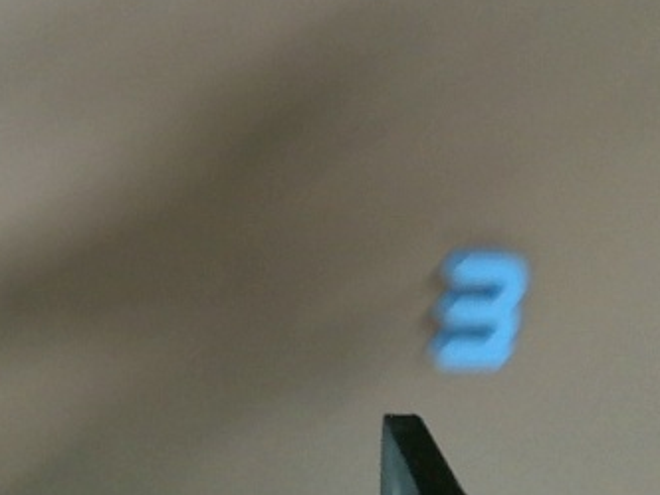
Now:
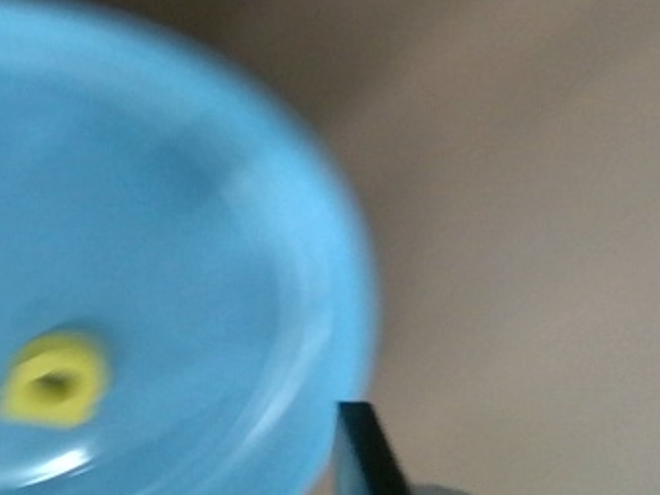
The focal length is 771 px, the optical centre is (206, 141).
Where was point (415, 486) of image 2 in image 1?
on the gripper
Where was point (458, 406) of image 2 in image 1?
out of view
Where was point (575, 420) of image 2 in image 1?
out of view
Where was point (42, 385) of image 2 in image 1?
out of view
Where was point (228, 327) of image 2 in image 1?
out of view
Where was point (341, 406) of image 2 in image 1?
on the gripper
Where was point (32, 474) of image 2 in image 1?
out of view
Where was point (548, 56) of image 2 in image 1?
out of view
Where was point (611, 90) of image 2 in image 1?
out of view
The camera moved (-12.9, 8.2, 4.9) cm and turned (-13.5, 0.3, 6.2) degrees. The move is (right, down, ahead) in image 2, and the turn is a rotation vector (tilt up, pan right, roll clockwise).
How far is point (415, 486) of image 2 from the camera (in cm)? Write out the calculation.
Same point in image 1: it moves with the camera, so can't triangulate
Depth ~ 26.9 cm
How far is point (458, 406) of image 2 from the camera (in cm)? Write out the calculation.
Same point in image 1: out of view, so can't triangulate
Depth ~ 25.6 cm
